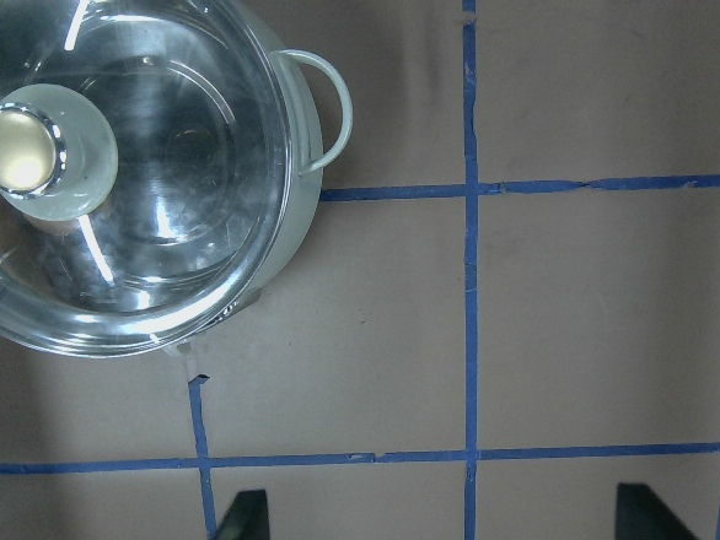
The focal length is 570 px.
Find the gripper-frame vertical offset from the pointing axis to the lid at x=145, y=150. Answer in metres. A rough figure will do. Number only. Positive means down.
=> -0.14
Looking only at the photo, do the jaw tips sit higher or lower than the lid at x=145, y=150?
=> lower
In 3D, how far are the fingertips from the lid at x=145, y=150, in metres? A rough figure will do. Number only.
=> 0.37
